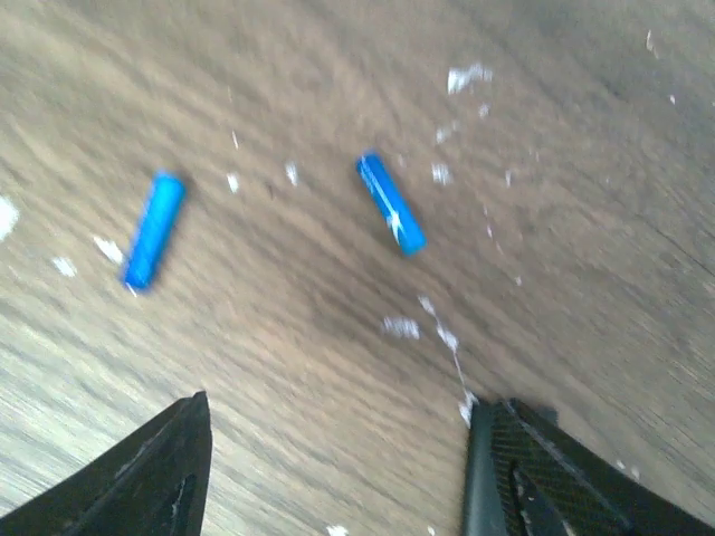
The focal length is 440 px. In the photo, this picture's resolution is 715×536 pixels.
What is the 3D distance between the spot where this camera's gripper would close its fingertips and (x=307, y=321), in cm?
8.3

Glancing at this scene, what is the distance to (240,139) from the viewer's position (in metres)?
0.17

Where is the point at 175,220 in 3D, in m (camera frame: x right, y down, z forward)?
(-0.069, -0.018, 0.168)

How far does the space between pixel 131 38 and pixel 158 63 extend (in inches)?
0.54

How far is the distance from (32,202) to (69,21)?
0.07 meters

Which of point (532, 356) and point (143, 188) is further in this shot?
point (532, 356)

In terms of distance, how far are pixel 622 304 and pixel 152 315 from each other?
0.665 ft

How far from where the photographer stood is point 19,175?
0.16 m

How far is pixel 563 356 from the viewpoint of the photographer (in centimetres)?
19.2

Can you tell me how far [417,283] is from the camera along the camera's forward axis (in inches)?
7.19

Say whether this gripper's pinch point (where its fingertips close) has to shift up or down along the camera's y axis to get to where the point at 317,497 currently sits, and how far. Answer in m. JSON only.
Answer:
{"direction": "down", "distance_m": 0.056}

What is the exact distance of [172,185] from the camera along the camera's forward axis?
16.0cm

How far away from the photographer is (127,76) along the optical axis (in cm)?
16.8

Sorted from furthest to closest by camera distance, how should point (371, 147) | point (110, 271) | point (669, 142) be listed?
point (669, 142) → point (371, 147) → point (110, 271)

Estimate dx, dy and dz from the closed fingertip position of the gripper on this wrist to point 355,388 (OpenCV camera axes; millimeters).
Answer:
(-1, 14, 81)

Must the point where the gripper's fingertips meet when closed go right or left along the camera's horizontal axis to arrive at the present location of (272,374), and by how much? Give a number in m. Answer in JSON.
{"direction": "left", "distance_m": 0.034}

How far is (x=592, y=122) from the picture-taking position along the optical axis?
0.20m

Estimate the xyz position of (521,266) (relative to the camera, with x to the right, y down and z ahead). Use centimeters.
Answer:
(7.3, -0.1, 19.1)

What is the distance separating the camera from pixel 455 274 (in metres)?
0.19

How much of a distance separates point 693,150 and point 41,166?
11.28 inches

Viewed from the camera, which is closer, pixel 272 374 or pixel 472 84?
pixel 272 374

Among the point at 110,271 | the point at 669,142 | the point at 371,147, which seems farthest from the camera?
the point at 669,142

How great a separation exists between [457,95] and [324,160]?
0.07 meters

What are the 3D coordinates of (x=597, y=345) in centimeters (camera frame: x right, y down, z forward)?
(10.9, 3.5, 19.5)

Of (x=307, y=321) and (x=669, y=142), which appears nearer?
(x=307, y=321)

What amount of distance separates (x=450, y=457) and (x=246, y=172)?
0.14m

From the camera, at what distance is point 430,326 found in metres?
0.18
